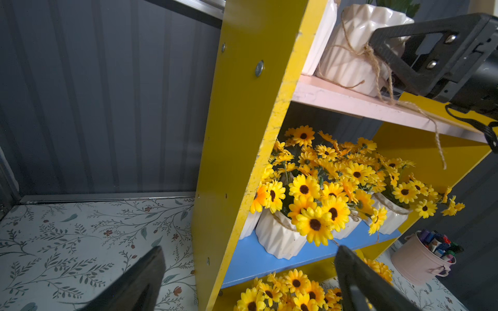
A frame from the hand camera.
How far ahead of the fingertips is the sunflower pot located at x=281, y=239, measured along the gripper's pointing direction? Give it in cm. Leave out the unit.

13.1

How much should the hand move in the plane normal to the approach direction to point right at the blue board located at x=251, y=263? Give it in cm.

right 0.4; down 18.5

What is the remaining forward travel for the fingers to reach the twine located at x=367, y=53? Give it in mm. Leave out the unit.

156

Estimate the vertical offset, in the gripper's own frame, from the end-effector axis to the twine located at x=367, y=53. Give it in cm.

up 9.5

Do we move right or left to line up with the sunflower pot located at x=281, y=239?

right

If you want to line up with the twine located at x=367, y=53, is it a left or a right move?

right

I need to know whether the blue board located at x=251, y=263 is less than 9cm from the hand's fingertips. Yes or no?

No

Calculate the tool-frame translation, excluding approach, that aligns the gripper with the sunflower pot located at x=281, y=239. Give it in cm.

right 5.1; down 15.2

